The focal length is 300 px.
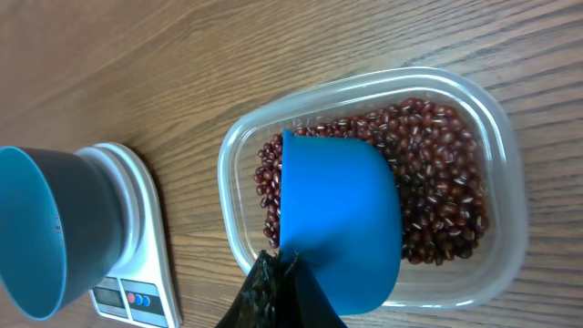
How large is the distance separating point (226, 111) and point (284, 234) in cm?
20.0

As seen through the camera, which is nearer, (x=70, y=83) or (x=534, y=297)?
(x=534, y=297)

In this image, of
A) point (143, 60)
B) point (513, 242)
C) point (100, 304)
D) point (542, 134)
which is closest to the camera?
point (513, 242)

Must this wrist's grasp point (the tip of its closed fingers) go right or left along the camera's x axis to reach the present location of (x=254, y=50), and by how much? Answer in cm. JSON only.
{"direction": "left", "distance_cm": 3.0}

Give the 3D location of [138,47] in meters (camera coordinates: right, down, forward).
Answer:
(-0.170, -0.130, 0.331)

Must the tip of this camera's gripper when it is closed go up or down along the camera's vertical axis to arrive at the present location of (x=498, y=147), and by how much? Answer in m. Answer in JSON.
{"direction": "up", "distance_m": 0.041}

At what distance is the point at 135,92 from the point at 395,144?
0.994 feet

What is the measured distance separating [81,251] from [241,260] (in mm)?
159

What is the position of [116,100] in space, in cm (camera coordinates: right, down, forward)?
(-21.1, -7.6, 35.8)

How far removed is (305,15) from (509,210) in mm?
193

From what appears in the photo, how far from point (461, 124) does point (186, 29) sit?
0.27 m

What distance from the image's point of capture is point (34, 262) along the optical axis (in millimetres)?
334

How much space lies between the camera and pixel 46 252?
13.55 inches

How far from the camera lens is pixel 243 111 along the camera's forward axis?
10.61 inches

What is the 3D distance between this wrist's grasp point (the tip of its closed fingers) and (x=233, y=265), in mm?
215

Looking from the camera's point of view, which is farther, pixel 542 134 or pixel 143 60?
pixel 143 60

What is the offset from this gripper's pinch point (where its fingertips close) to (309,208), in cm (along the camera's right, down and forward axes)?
(0.8, -1.8, 1.2)

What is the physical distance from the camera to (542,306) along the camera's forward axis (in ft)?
0.58

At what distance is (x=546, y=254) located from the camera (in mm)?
175

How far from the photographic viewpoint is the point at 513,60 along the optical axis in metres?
0.17

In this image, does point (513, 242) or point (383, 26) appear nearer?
point (513, 242)

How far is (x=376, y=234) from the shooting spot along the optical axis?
10.7cm

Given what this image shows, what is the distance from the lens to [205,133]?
11.56 inches

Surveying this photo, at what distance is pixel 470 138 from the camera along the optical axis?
146mm

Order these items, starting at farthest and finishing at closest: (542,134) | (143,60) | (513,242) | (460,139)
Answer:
(143,60)
(542,134)
(460,139)
(513,242)

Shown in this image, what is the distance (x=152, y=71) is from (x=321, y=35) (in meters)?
0.20

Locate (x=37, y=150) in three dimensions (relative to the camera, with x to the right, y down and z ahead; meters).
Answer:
(-0.230, -0.011, 0.267)
